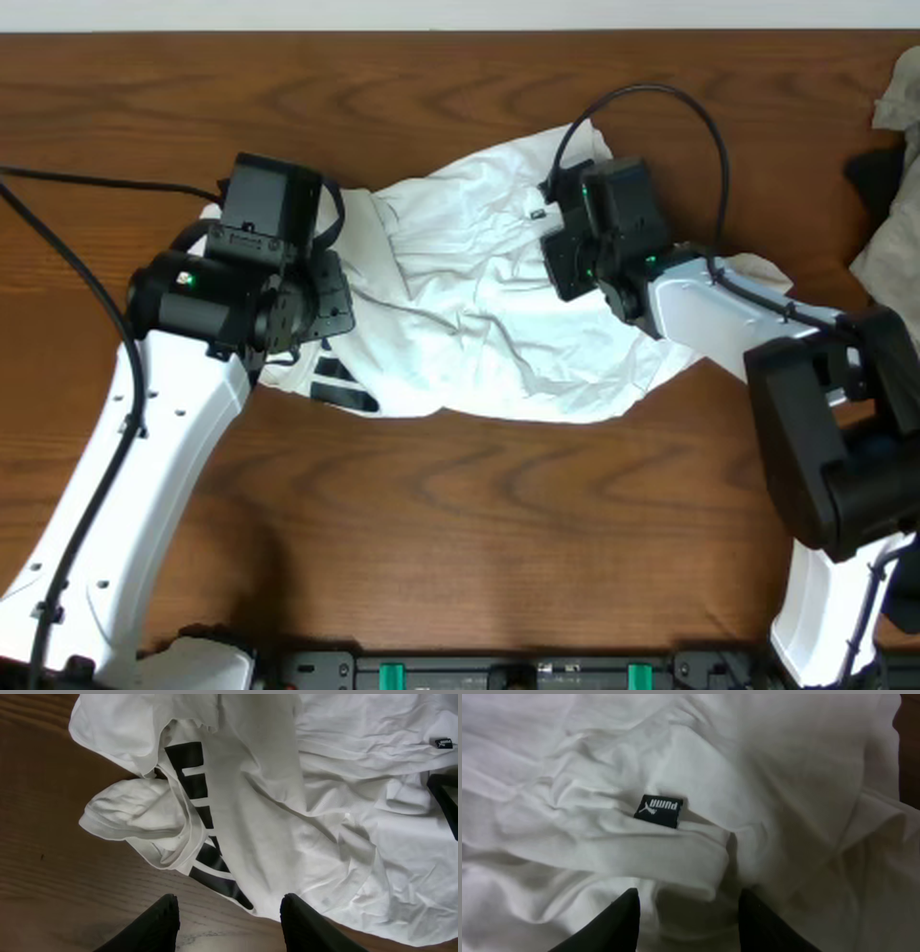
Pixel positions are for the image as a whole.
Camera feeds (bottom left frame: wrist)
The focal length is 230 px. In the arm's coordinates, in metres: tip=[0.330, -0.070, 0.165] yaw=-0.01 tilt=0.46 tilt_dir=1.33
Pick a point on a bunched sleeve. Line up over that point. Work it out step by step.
Bunched sleeve: at (136, 812)
Where the gripper would land: (213, 853)
Gap right in the image ~ -0.081 m
Gap up in the image ~ 0.043 m
Image right, in the arm's axes = (cos(yaw), sin(yaw)) = (cos(-0.01), sin(-0.01)) = (1.000, -0.010)
Image up, in the arm's axes = (-sin(yaw), cos(yaw)) = (0.010, 1.000)
Move = gap right * image right + gap up * image up = -0.081 * (1.000, -0.010) + 0.043 * (0.010, 1.000) = (-0.081, 0.044) m
New position = tip + move = (0.330, -0.070) + (-0.081, 0.044) = (0.249, -0.026) m
Distance to move = sqrt((-0.081)**2 + 0.044**2) = 0.092 m
Already lined up (within 0.02 m)? 0.092 >= 0.02, so no
